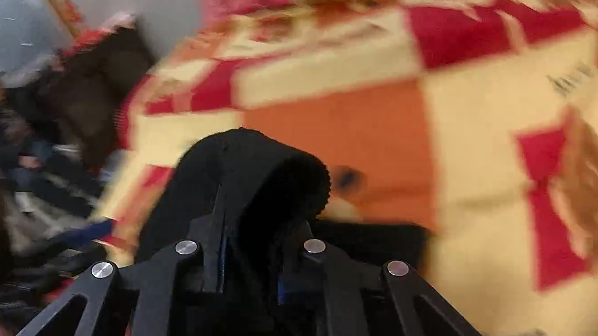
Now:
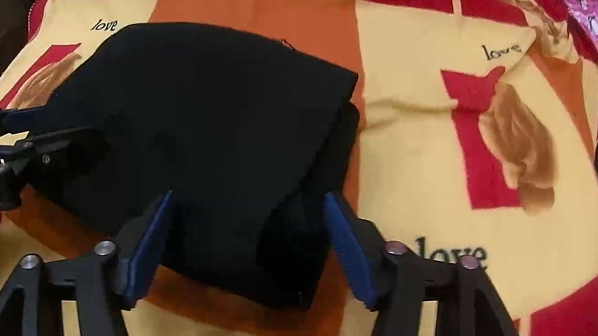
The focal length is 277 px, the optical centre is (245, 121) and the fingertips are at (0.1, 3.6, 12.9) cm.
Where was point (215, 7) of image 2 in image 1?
[294, 118]
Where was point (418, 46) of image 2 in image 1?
[490, 110]
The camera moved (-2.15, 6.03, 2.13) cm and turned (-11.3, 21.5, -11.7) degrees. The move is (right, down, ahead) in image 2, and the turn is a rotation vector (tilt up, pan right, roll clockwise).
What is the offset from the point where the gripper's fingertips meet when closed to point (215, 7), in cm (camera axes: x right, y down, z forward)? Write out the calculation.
In image 1: (294, 118)
Lens distortion: too large to triangulate
Depth by eye: about 28.8 cm
Right of the camera: about -3.4 cm
Down from the camera: about -12.6 cm
From the fingertips = (right, down, depth) - fingertips = (-3.4, -12.6, 28.8) - (0.1, 3.6, 12.9) = (-3.5, -16.2, 15.9) cm
Between the fingers? no
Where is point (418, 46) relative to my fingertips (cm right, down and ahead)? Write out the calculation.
In image 1: (490, 110)
Lens distortion: too large to triangulate
Depth by eye: about 22.8 cm
Right of the camera: about 17.0 cm
Down from the camera: about -7.4 cm
From the fingertips = (right, down, depth) - fingertips = (17.0, -7.4, 22.8) - (0.1, 3.6, 12.9) = (16.9, -11.0, 9.9) cm
Between the fingers? no
